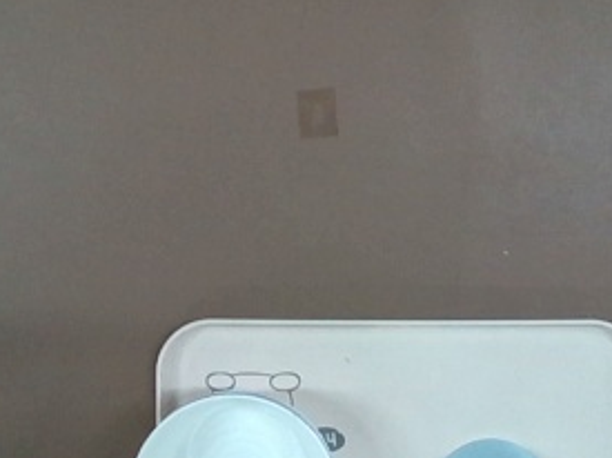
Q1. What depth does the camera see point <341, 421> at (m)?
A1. 0.545 metres

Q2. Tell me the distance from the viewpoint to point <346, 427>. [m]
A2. 0.545 metres

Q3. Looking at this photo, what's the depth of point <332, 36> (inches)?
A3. 21.3 inches

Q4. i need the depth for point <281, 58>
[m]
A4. 0.542 metres

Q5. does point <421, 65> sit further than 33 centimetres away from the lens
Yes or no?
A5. yes

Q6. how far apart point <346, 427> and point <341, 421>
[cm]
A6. 0.5 centimetres

